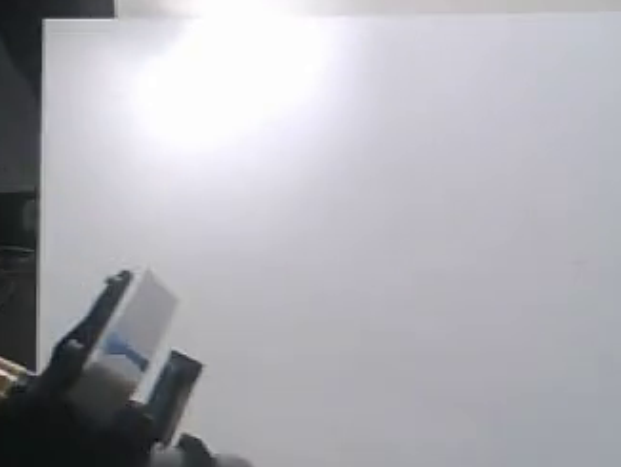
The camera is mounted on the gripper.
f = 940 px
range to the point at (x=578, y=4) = 1163 mm
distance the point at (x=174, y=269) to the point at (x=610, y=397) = 352 mm
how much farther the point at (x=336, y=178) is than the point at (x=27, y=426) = 485 mm
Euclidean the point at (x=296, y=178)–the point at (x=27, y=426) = 513 mm
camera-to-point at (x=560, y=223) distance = 858 mm
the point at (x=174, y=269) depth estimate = 788 mm
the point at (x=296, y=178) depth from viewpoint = 887 mm
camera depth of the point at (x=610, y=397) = 720 mm
